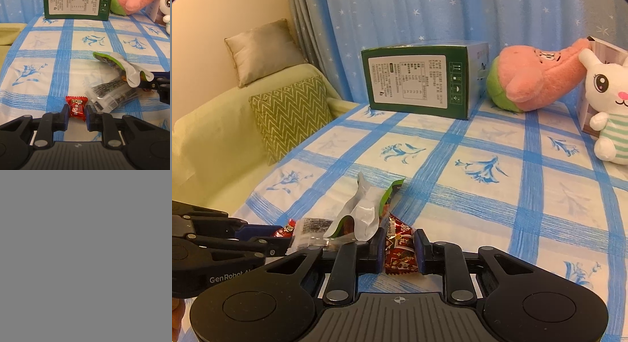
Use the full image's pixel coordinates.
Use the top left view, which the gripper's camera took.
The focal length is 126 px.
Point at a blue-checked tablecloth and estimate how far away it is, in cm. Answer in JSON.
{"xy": [64, 51], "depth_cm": 25.3}
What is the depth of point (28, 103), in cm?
17.4
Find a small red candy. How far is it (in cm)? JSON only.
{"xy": [76, 109], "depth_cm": 14.8}
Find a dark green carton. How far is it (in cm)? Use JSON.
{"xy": [77, 0], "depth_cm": 31.6}
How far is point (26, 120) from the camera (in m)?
0.085
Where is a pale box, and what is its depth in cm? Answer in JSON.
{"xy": [153, 9], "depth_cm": 41.1}
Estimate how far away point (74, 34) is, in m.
0.298
